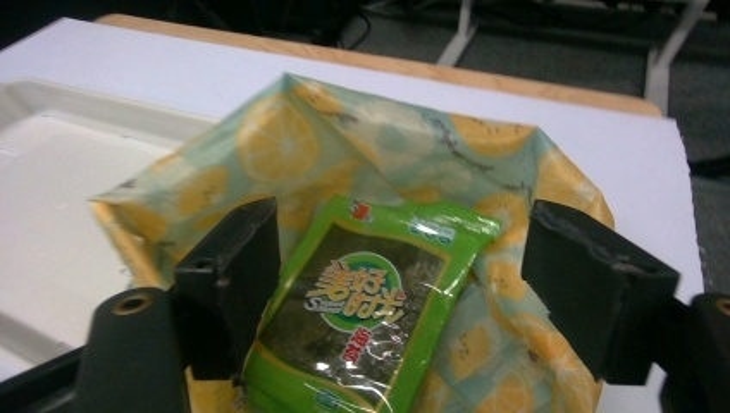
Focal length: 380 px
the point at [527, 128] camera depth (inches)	7.8
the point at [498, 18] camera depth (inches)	70.8
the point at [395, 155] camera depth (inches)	8.0
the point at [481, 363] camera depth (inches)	7.6
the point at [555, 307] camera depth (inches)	3.3
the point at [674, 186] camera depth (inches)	11.2
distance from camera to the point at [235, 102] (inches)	15.6
